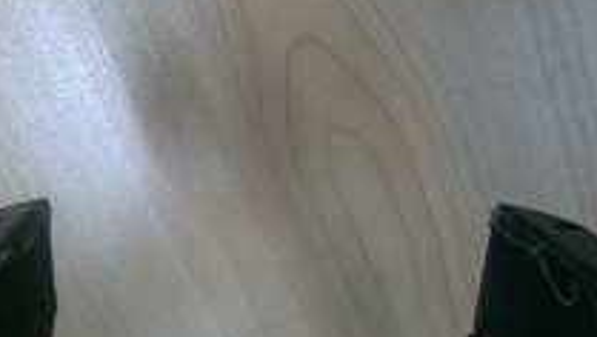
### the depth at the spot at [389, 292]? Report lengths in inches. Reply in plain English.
The depth of the spot at [389, 292] is 6.3 in.

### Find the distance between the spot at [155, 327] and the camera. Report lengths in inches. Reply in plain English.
Along the camera's viewing axis, the spot at [155, 327] is 6.2 in out.

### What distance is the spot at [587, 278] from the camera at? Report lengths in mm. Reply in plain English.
The range from the camera to the spot at [587, 278] is 82 mm.

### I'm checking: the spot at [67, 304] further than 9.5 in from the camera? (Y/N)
N.

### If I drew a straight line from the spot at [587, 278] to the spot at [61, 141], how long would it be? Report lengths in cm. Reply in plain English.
In the real scene, the spot at [587, 278] and the spot at [61, 141] are separated by 11.1 cm, point to point.

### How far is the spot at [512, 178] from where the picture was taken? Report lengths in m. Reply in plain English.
The range from the camera to the spot at [512, 178] is 0.154 m.

